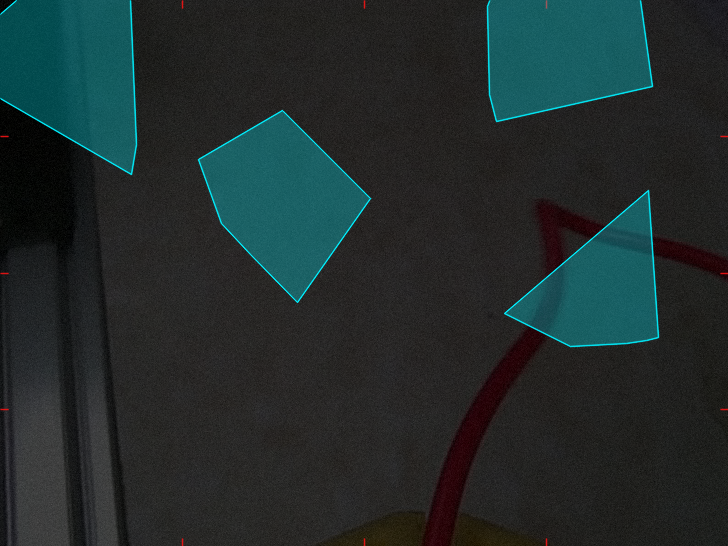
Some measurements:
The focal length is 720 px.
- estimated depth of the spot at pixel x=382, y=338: 34 centimeters
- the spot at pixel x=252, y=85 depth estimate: 41 centimeters
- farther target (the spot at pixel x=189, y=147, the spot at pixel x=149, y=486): The spot at pixel x=189, y=147
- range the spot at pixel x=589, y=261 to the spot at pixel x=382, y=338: 12 centimeters
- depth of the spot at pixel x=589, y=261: 36 centimeters
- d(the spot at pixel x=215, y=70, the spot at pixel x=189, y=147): 5 centimeters
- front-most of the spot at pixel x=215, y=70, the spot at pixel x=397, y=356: The spot at pixel x=397, y=356
